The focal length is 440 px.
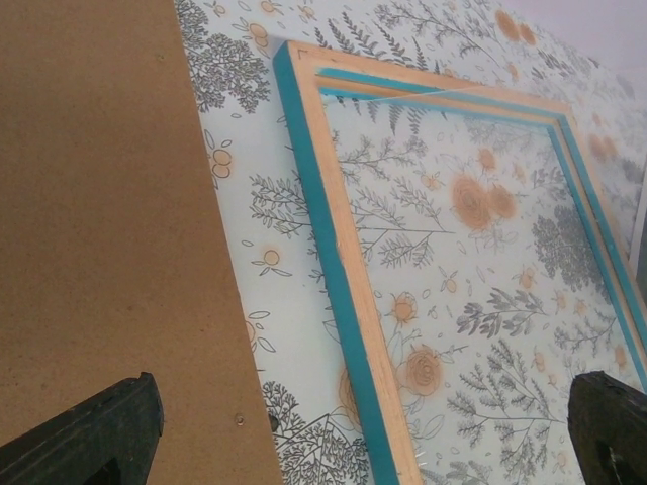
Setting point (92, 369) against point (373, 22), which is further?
point (373, 22)

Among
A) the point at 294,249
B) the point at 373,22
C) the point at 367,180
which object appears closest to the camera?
the point at 294,249

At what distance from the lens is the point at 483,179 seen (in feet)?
1.153

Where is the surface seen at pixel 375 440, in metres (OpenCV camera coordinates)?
(0.026, 0.100, 0.219)

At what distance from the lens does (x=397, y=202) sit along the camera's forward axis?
291mm

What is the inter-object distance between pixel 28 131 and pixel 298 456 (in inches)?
7.17

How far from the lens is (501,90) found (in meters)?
0.415

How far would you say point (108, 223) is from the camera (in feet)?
0.624

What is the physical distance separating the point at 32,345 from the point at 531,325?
1.020 ft

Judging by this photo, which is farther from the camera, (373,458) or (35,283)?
(373,458)

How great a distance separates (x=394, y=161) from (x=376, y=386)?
0.510ft

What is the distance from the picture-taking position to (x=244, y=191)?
9.21 inches

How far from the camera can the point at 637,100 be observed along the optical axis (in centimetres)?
63.8

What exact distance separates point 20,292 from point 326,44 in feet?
0.776

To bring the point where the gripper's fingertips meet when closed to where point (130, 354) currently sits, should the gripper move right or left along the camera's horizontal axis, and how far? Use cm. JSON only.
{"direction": "left", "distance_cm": 8.5}

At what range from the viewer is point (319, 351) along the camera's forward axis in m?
0.227

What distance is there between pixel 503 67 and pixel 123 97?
375mm

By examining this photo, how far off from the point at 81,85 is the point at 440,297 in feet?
0.751

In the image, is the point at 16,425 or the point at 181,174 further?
the point at 181,174

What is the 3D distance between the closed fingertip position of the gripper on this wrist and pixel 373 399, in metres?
0.134

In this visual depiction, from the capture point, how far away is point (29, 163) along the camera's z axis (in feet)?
0.597

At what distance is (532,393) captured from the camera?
302 millimetres

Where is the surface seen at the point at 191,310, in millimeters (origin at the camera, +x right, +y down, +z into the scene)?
(-58, 30, 196)

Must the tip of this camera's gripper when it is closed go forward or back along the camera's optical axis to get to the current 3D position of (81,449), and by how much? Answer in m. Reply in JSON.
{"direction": "back", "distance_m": 0.021}

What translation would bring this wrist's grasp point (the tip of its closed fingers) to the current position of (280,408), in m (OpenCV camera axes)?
(-0.028, 0.044, 0.112)

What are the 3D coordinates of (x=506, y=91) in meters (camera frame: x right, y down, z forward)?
(0.182, -0.150, 0.420)

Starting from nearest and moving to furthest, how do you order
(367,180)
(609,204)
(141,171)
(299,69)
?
(141,171) → (299,69) → (367,180) → (609,204)
